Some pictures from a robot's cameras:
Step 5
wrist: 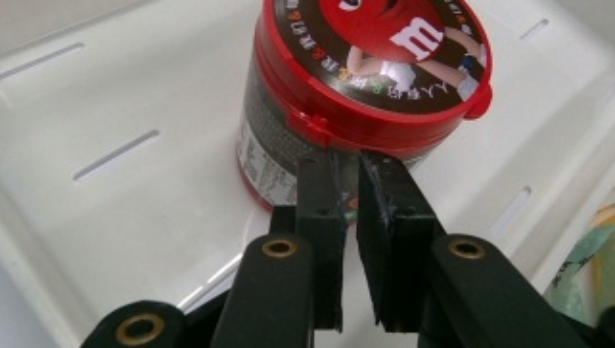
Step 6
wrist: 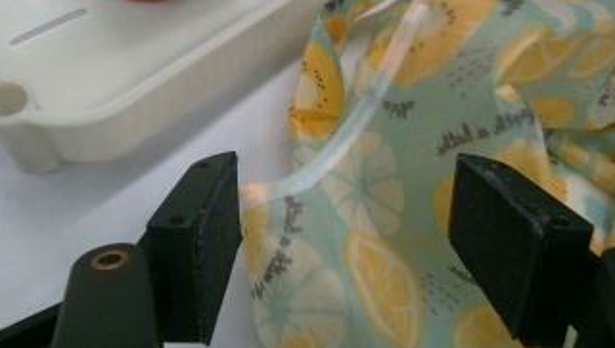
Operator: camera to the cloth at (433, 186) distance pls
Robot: ~14.4 cm
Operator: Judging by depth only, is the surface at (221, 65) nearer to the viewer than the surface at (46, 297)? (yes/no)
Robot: no
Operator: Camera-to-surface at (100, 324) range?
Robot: ~5.6 cm
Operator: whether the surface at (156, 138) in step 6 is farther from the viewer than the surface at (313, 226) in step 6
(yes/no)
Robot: yes
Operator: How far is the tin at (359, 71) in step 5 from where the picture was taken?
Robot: ~9.2 cm
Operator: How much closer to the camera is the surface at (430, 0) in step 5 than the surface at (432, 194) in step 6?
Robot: 3.5 cm
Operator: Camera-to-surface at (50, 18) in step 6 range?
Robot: ~18.5 cm
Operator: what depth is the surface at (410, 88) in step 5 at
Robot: ~9.3 cm
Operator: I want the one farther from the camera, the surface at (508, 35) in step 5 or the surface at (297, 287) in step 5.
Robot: the surface at (508, 35) in step 5
